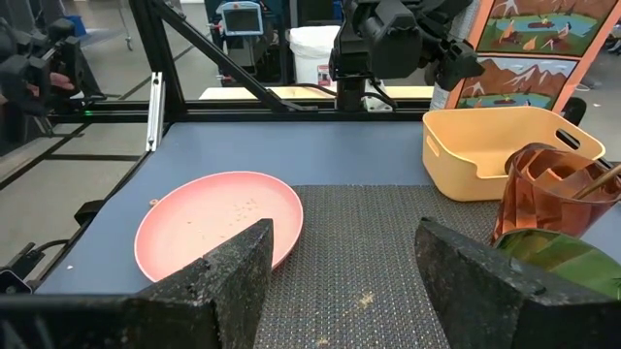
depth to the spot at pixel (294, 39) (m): 2.19
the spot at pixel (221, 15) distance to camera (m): 2.32
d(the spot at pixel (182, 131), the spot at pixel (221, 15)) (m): 2.09
